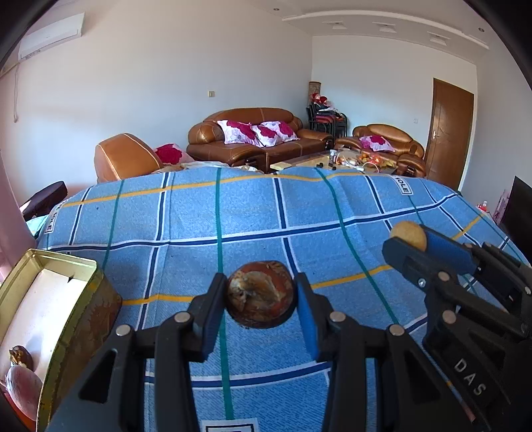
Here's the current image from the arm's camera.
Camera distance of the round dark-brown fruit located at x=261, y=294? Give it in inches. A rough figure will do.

About 4 inches

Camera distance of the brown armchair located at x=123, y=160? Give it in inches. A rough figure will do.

About 36 inches

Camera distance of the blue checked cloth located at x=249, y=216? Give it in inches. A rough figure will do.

About 10 inches

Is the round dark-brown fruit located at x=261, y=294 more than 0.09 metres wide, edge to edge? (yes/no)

No

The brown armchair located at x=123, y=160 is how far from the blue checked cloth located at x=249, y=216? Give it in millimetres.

About 1065 millimetres

